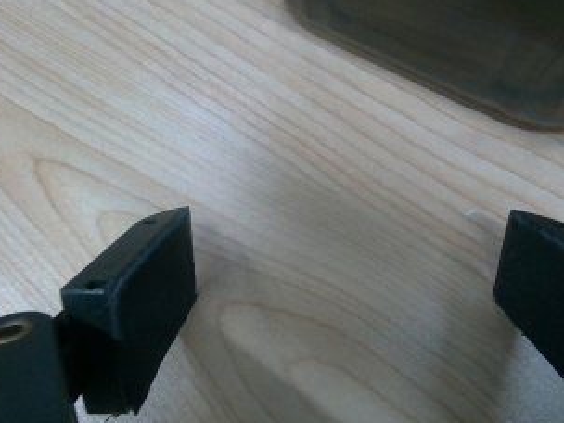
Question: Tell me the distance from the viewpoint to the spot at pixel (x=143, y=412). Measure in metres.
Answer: 0.091

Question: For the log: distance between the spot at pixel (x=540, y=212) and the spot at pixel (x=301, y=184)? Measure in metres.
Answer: 0.068

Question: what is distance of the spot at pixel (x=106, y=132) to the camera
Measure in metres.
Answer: 0.131

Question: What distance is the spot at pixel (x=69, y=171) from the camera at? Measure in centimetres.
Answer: 12.4

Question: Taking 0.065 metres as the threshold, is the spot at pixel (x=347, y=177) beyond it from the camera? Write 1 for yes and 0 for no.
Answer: 1

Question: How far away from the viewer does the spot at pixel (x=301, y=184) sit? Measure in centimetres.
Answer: 11.7

